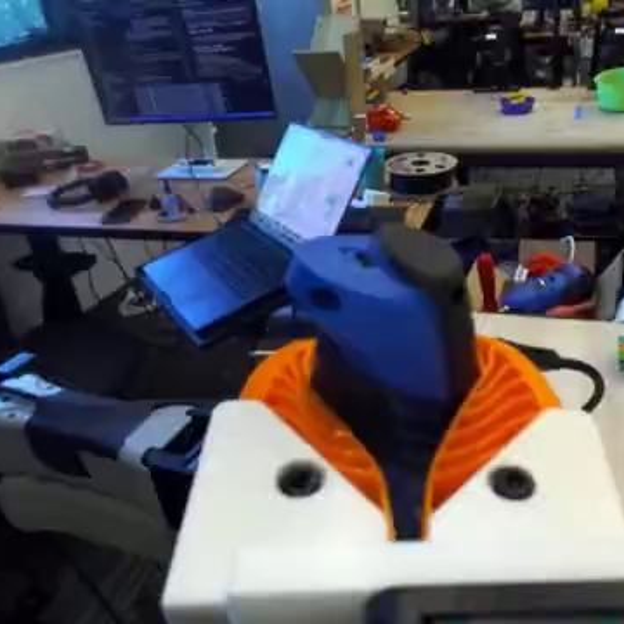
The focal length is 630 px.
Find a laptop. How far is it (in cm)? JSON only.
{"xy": [215, 279], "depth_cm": 109.6}
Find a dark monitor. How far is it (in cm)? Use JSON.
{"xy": [174, 51], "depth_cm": 181.4}
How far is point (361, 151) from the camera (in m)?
1.072
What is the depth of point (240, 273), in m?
1.108
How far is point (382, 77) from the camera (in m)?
2.656
